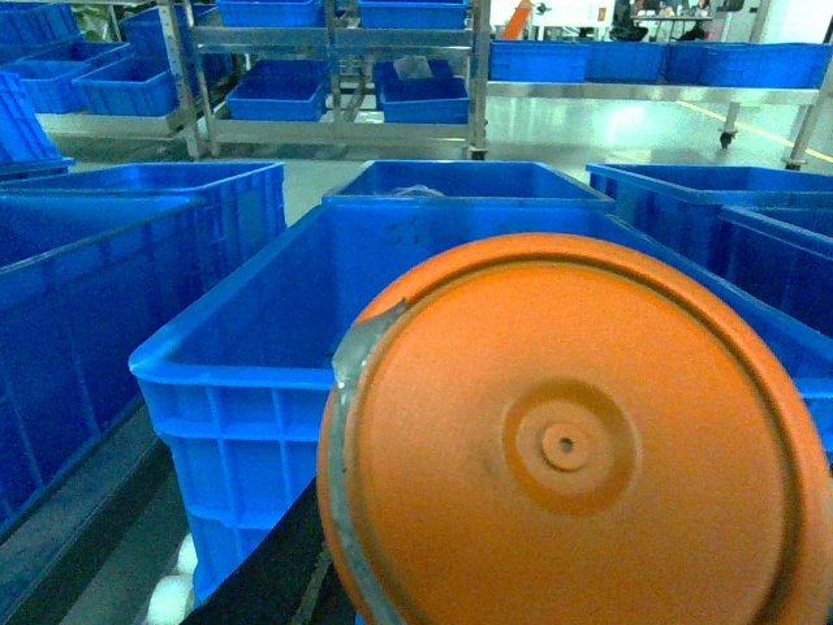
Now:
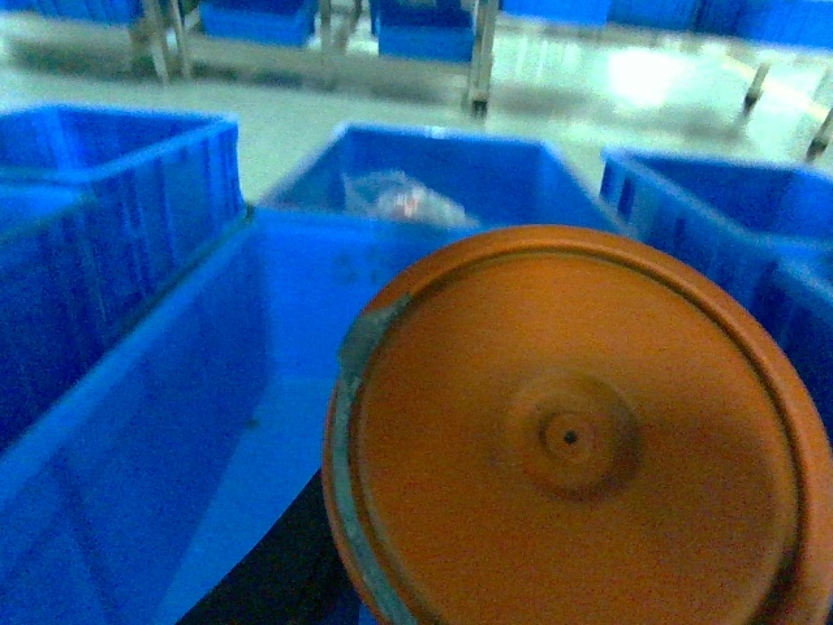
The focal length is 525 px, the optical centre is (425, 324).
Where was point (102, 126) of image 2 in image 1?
[173, 177]
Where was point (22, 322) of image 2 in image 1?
[165, 277]
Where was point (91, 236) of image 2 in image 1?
[200, 226]
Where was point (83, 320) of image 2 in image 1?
[196, 289]
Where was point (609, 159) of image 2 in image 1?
[593, 170]
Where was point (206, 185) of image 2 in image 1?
[264, 210]
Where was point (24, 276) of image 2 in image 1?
[166, 244]
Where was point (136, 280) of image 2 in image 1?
[219, 266]
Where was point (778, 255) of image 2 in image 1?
[722, 200]
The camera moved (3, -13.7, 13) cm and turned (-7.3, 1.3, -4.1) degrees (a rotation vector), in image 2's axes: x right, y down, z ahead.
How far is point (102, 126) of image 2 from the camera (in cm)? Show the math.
In image 1: (173, 177)
Lens distortion: small
With the camera's turn undone = (173, 177) rotated by (7.3, -1.3, 4.1) degrees = (160, 80)
Disparity in x = 160 - 102 = 58 px
Pixels from centre = 160 - 425 = -265 px
Depth = (focal length × move right - pixels from centre × move ahead) / disparity = (525 × 3 - (-265) × 13) / 58 = (1575 - (-3445)) / 58 = 5020 / 58 = 86.6 cm
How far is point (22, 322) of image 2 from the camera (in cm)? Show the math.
In image 1: (165, 277)
Lens distortion: small
With the camera's turn undone = (165, 277) rotated by (7.3, -1.3, 4.1) degrees = (151, 188)
Disparity in y = 188 - 322 = -134 px
Pixels from centre = 188 - 324 = -136 px
Depth = (focal length × move down - pixels from centre × move ahead) / disparity = (525 × (-13.7) - (-136) × 13) / (-134) = (-7192.5 - (-1768)) / (-134) = -5424.5 / (-134) = 40.5 cm
